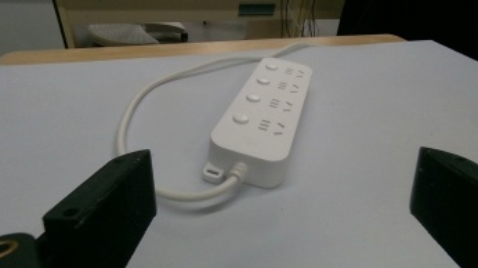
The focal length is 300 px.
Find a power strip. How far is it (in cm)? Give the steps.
Location: (253, 134)
Endpoints: (224, 114), (294, 133)
Size in the image = sqrt((294 - 224)^2 + (133 - 114)^2) = 73 px
Physical size ≈ 6.6 cm
Distance = focal length * physical size / size in the image = 300 * 6.6 / 73 = 27.1 cm
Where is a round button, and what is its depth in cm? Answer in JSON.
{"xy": [241, 118], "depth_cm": 26.8}
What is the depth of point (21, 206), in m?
0.210
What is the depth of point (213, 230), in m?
0.214
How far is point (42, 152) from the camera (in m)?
0.252
